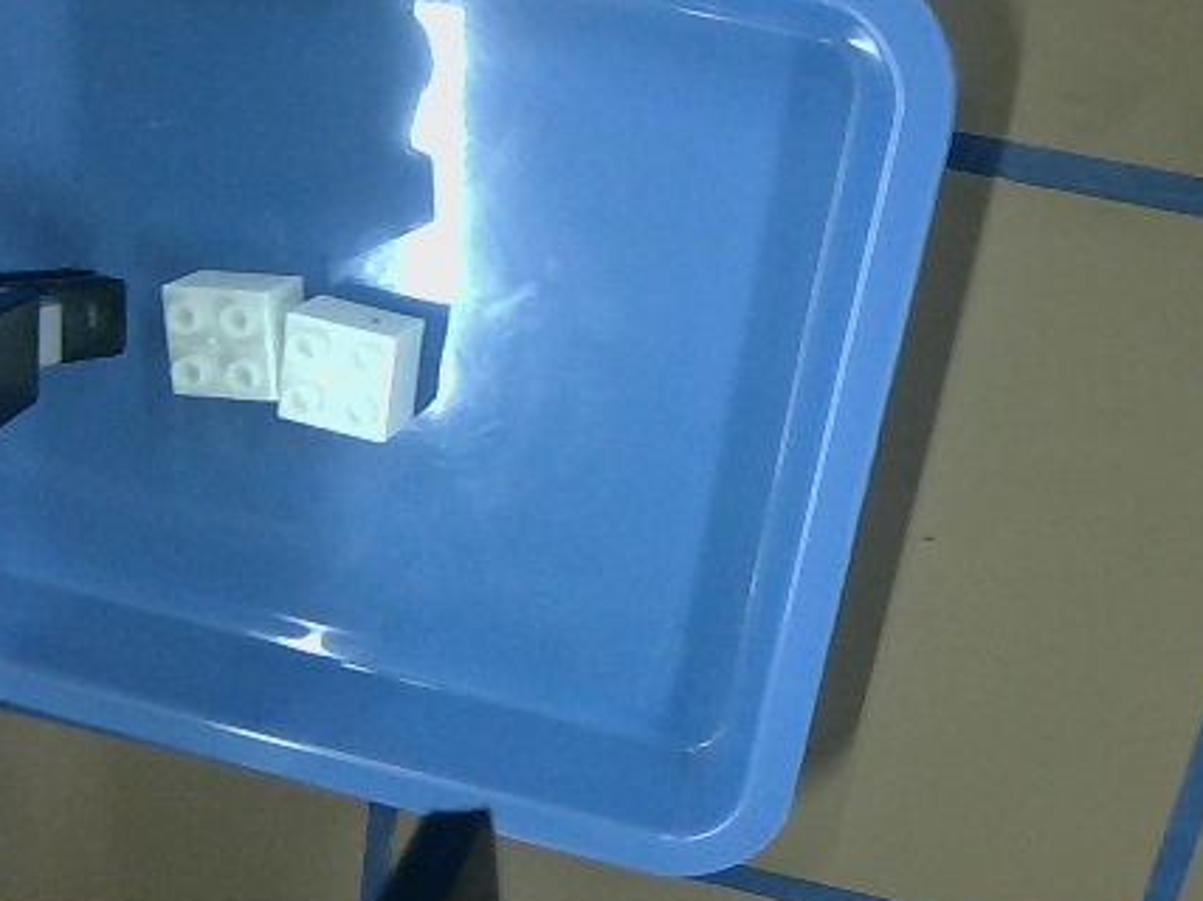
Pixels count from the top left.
**width of the white block at pixel (347, 356)? Give it in millimeters.**
35

**How far is the white block at pixel (347, 356) from me, looking through this camera? Give it in millimeters.**
358

